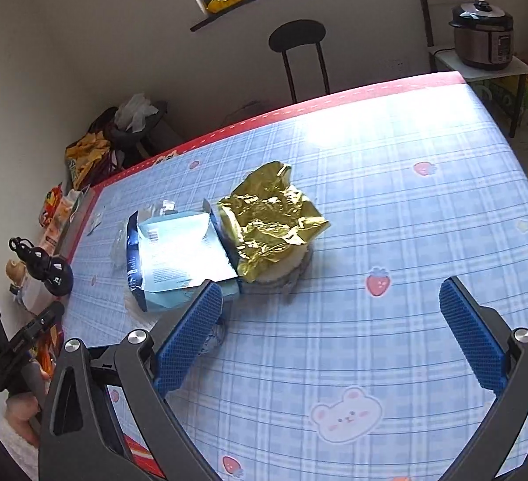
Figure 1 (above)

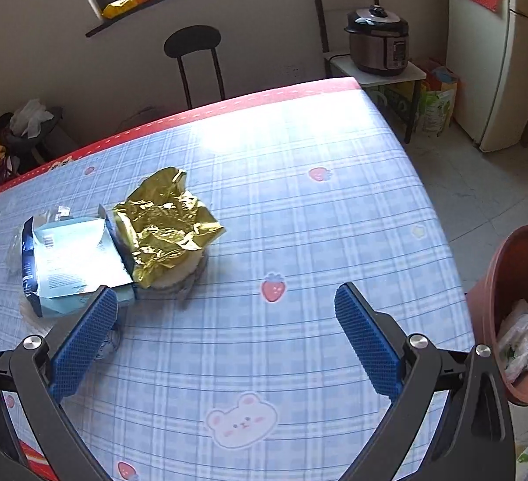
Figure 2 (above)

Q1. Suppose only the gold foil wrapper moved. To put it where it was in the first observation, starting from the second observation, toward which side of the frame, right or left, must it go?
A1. right

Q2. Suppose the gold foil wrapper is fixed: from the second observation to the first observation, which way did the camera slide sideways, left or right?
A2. left

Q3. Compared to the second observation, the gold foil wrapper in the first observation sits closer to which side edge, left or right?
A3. right

